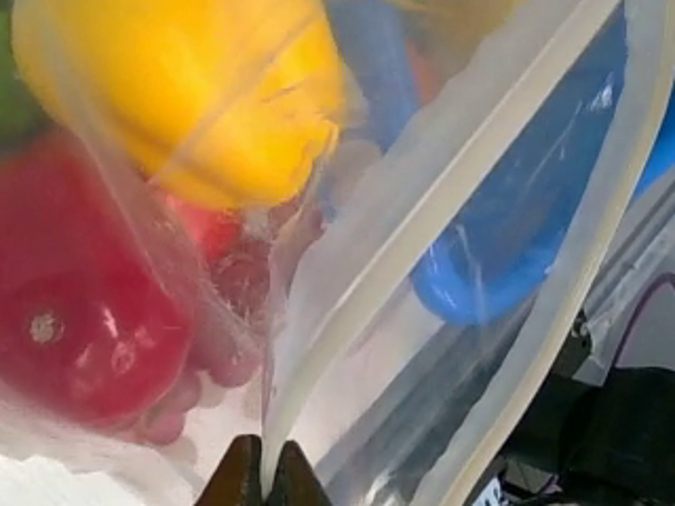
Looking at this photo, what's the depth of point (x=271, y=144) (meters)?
Looks like 0.217 m.
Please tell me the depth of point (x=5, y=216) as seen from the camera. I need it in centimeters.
Roughly 20.3 cm from the viewpoint.
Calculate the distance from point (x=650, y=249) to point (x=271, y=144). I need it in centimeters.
roughly 53.0 cm
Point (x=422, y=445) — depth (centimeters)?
Estimated at 50.5 cm.
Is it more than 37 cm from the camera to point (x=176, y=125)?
no
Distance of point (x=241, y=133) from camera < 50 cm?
yes
